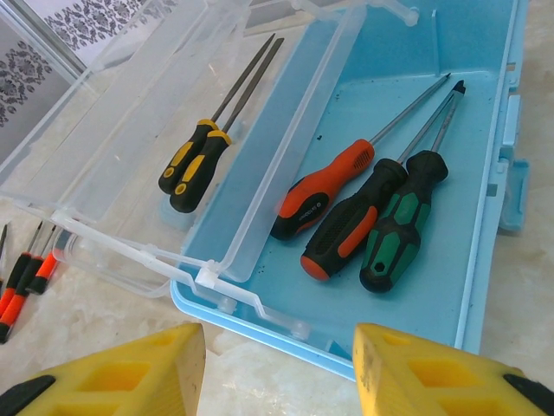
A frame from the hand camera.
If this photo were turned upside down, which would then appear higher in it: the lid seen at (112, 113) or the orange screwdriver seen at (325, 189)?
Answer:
the orange screwdriver
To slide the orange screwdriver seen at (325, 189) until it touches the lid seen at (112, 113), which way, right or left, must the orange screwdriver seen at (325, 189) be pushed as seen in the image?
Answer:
left
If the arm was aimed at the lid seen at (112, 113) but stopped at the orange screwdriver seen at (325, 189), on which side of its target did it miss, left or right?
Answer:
right
